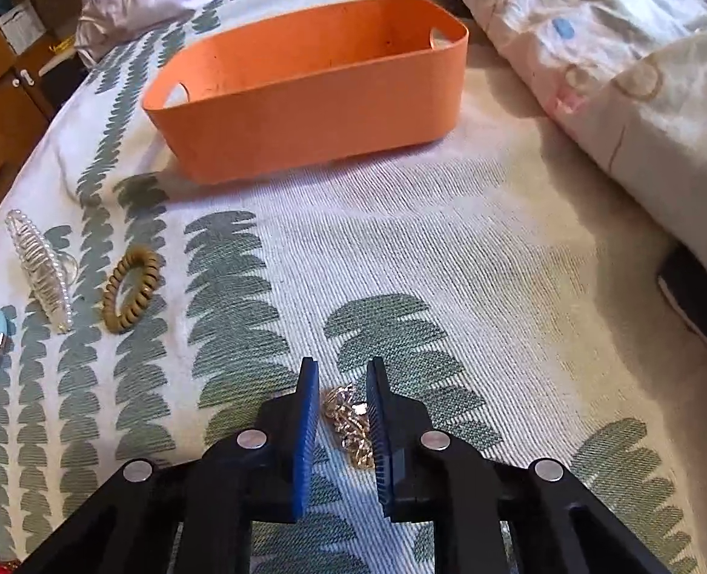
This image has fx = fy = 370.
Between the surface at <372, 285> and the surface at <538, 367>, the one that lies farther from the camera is the surface at <372, 285>.
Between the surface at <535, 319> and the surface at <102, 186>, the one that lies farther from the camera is the surface at <102, 186>.
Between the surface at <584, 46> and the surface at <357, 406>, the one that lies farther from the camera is the surface at <584, 46>.
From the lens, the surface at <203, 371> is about 16 centimetres away.
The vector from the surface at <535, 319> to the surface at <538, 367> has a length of 2 centimetres.
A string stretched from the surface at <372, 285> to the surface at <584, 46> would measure 22 centimetres.
